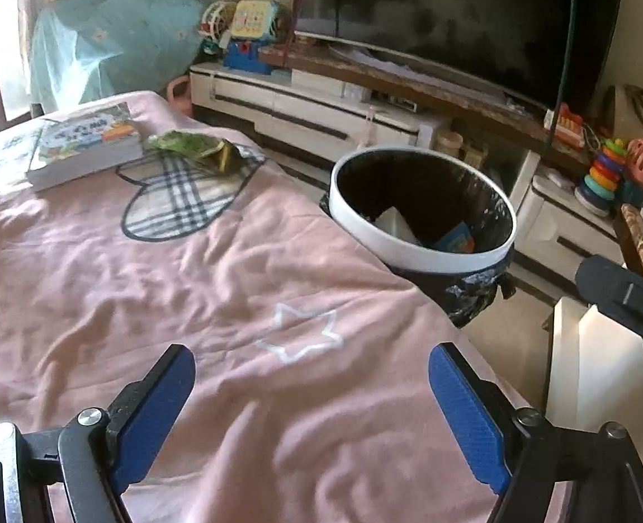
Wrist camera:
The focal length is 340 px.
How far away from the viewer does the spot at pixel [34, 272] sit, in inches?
9.1 inches.
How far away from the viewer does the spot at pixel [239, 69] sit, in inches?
54.2 inches.
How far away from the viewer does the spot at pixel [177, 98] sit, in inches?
59.5 inches.
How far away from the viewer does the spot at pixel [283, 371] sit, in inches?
8.1 inches.
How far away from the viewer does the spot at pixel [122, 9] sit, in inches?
47.5 inches.
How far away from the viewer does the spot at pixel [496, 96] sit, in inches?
39.6 inches.
